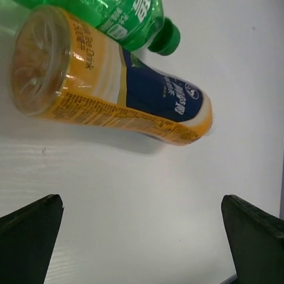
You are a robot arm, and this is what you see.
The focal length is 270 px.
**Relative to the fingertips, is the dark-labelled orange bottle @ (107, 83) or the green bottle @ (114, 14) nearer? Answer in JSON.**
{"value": "dark-labelled orange bottle"}

